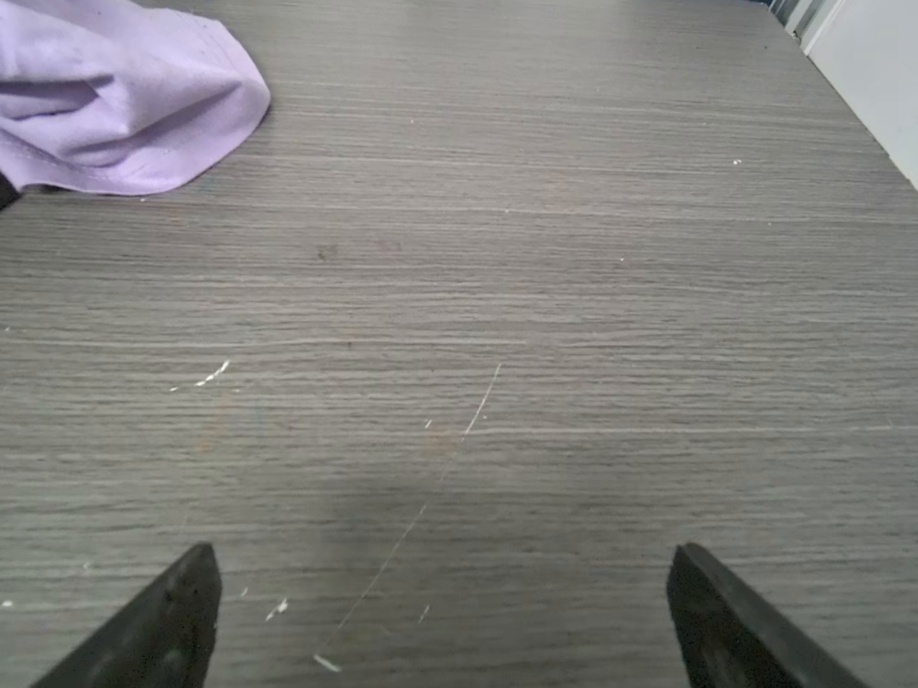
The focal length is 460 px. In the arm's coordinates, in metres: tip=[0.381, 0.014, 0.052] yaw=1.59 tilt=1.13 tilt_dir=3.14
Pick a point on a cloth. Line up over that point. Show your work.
Cloth: at (99, 94)
Spot straight below the gripper: (438, 598)
Error right in the picture ≈ -0.126 m
Error up in the picture ≈ 0.144 m
Picture right, in the arm's axes = (cos(yaw), sin(yaw)) = (cos(1.59), sin(1.59)) = (-0.019, 1.000)
Picture up, in the arm's axes = (-sin(yaw), cos(yaw)) = (-1.000, -0.019)
Move = error right · picture right + error up · picture up = -0.126 · (-0.019, 1.000) + 0.144 · (-1.000, -0.019) = (-0.142, -0.129) m
Target = tip + move = (0.381, 0.014) + (-0.142, -0.129) = (0.239, -0.115) m
Length of the move = √((-0.142)² + (-0.129)²) = 0.192 m
Already lined up (within 0.02 m)? 0.192 ≥ 0.02, so no
